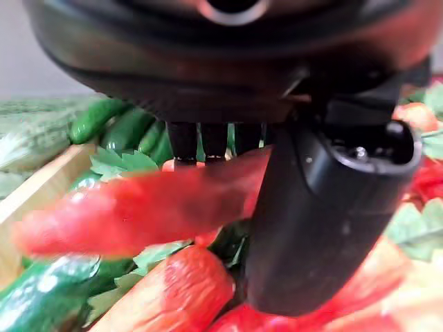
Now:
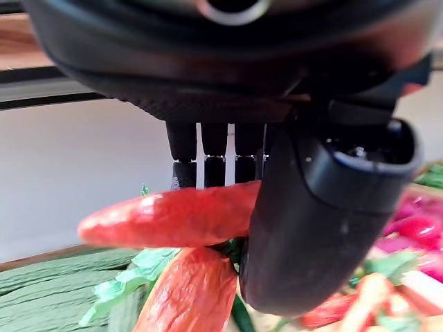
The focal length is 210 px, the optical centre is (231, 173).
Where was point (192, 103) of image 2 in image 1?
on the gripper
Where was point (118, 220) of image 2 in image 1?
moved
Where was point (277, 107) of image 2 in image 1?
on the gripper
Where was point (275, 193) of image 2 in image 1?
on the gripper
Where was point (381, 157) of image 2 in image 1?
on the gripper
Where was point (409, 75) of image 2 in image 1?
on the gripper
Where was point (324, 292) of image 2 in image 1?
on the gripper
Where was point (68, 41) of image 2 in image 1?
on the gripper
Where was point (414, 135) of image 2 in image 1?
on the gripper
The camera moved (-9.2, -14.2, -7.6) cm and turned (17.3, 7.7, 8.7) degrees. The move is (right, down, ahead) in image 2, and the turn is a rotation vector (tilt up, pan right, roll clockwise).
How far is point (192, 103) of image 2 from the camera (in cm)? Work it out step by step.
Match in image 1: it moves with the camera, so can't triangulate
Depth ≈ 6.5 cm
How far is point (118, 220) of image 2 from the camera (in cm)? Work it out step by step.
Match in image 1: it moved, so can't triangulate
Depth ≈ 8.6 cm
